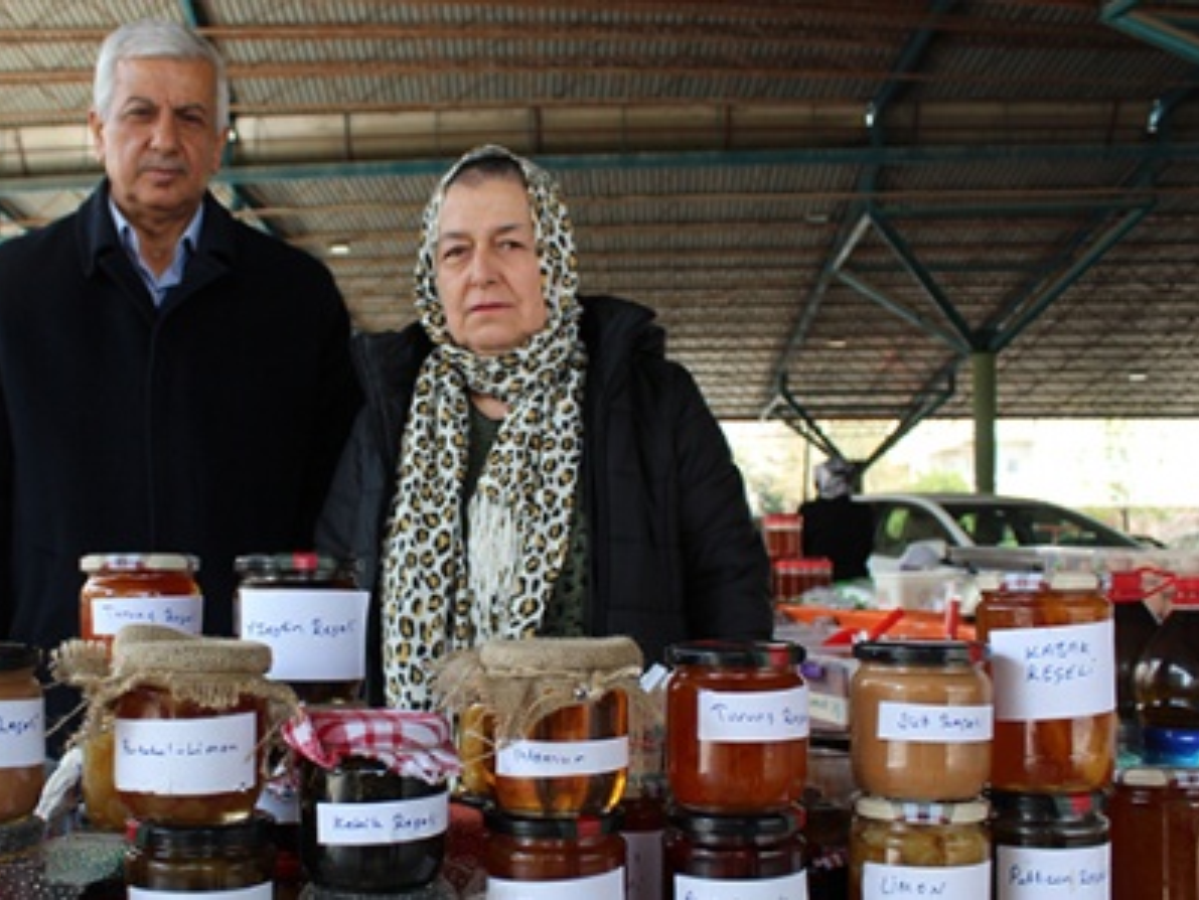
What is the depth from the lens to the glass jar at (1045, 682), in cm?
109.3
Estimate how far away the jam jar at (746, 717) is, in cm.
99.3
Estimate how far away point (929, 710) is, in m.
1.013
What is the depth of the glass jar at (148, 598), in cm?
123.7
